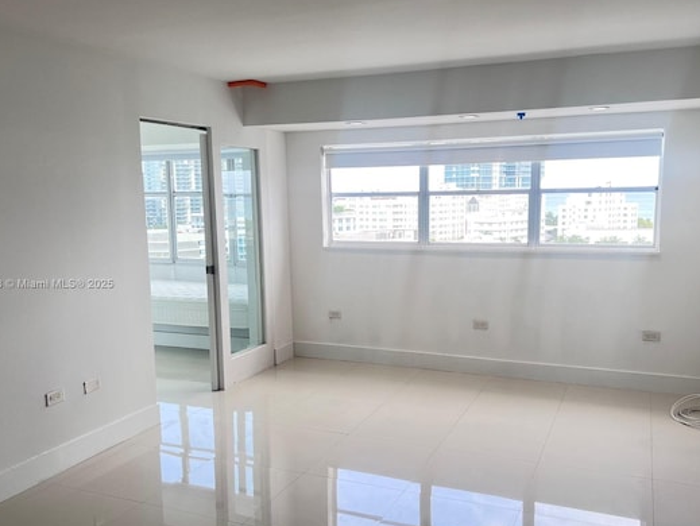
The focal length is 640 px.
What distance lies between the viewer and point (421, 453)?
149 inches

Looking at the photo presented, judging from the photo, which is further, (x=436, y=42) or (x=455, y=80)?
(x=455, y=80)

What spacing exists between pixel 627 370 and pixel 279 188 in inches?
132

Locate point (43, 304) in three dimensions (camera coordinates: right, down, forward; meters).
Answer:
(-1.68, 0.23, 3.56)

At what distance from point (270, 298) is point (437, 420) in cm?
210

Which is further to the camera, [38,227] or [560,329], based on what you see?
[560,329]

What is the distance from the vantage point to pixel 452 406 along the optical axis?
15.1 ft

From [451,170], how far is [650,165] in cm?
158

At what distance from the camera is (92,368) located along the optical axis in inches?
153

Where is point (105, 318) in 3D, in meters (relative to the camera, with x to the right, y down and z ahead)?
(-1.50, 0.35, 3.98)

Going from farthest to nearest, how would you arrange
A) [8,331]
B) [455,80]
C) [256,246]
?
[256,246] → [455,80] → [8,331]

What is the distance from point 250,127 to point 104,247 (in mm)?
1818

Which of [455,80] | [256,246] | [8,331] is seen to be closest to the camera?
[8,331]

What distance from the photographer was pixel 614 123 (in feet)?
15.7

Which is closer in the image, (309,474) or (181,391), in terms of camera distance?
(309,474)

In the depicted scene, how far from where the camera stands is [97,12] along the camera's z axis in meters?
3.09

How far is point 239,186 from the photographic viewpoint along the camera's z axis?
539 cm

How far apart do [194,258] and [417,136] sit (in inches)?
104

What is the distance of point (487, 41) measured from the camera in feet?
12.2

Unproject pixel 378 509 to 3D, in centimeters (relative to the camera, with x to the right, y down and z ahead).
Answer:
(14, 122, 313)

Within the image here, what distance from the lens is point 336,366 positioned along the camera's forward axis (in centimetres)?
582

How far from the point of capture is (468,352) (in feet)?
18.1

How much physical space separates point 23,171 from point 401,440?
8.72 feet
